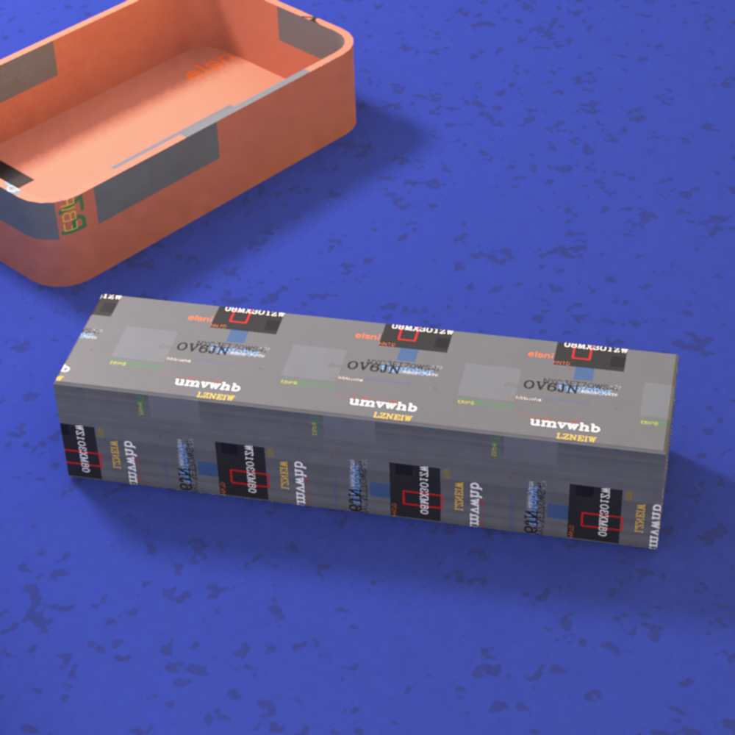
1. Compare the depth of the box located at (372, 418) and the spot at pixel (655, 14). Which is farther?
spot at pixel (655, 14)
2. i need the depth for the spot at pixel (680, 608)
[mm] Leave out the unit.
510
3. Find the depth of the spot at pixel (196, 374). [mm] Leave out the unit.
537
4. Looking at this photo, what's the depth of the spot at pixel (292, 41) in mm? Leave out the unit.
726
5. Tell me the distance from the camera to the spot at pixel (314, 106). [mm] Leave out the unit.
690
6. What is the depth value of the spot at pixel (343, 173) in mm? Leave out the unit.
689
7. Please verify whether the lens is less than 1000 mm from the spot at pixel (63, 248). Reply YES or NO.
YES.
